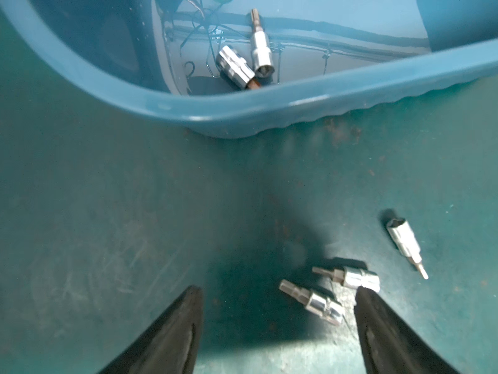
TCP delta to the blue storage box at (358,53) = Right 0.045 m, up 0.096 m and forward 0.076 m.
